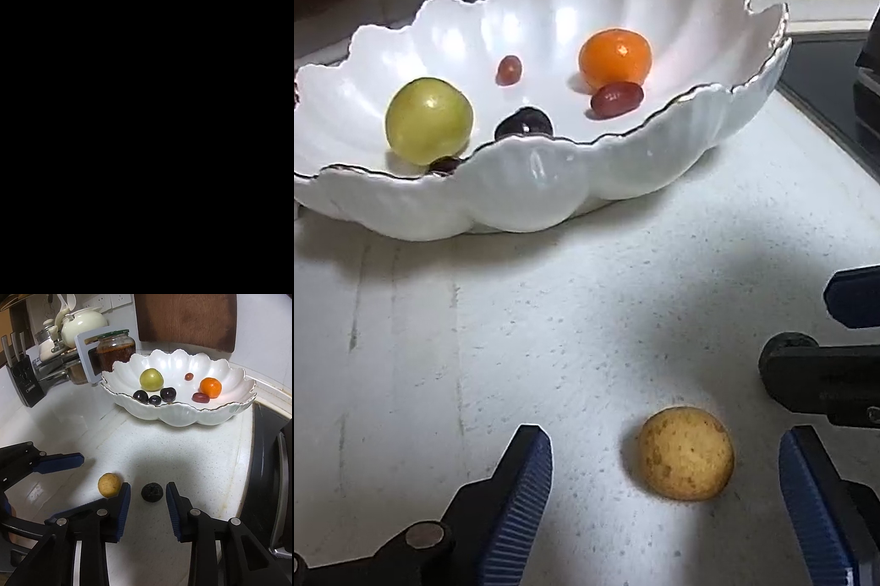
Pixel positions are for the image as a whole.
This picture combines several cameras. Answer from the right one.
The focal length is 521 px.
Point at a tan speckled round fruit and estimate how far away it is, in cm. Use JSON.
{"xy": [684, 453], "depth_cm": 13.0}
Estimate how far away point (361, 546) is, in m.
0.130
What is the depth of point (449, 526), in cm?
7.9
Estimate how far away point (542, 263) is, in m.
0.211
